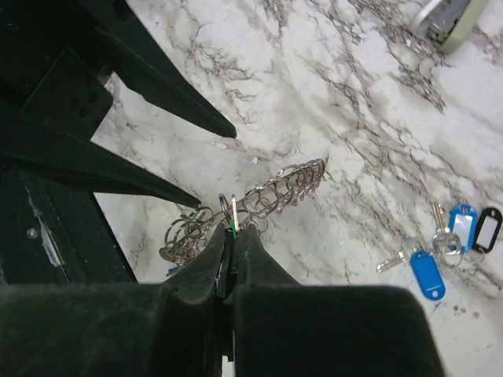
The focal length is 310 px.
the small blue-headed key @ (425,269) distance from viewpoint (mm):
299
the small blue-headed key @ (425,269) grasp width (mm):
22
length estimate for the small blue-headed key @ (425,269) (mm):
49
